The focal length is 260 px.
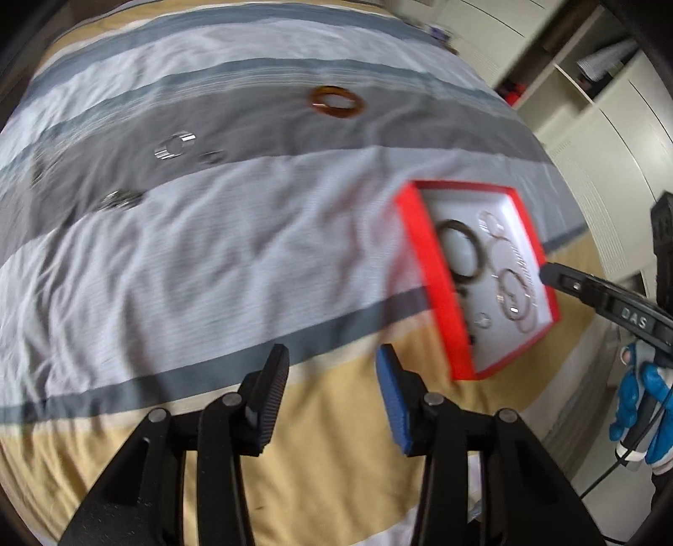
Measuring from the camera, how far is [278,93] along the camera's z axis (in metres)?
0.285

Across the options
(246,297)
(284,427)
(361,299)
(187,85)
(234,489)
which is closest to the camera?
(234,489)

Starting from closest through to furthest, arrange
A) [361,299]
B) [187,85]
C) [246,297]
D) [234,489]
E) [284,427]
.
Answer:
[234,489] < [284,427] < [246,297] < [361,299] < [187,85]

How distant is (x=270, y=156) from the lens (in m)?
0.246

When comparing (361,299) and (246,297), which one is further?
(361,299)

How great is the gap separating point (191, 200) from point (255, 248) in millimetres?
84

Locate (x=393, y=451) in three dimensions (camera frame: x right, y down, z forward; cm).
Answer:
(5.0, 14.1, 17.9)

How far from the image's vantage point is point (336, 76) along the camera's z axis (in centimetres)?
33.3

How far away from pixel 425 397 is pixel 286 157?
259 millimetres

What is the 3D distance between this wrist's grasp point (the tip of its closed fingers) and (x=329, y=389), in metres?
0.076

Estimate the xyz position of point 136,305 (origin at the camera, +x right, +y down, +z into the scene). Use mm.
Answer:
(-162, 19, 168)

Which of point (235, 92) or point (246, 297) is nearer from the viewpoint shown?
point (246, 297)

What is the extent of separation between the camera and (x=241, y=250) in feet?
0.681

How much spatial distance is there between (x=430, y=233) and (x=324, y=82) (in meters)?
0.306

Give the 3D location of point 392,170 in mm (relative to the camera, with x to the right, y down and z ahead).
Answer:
(72, -136, 285)

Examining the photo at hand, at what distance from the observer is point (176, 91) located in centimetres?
24.9

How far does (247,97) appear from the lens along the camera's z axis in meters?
0.270

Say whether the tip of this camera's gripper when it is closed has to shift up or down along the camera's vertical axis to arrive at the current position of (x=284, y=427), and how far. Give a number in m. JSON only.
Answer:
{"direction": "down", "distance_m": 0.075}

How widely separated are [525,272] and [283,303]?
336mm

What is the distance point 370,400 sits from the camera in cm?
19.1

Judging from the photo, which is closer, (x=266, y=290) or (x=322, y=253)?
(x=266, y=290)

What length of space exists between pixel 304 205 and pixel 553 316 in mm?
358

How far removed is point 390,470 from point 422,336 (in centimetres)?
12.6

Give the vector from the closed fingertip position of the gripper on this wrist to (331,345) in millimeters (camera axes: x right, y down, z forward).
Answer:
(-1, 15, 71)

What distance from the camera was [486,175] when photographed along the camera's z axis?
33.4cm

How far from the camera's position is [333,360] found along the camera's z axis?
19.8 centimetres

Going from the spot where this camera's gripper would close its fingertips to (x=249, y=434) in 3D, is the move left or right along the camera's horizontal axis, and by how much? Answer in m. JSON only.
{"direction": "left", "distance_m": 0.025}
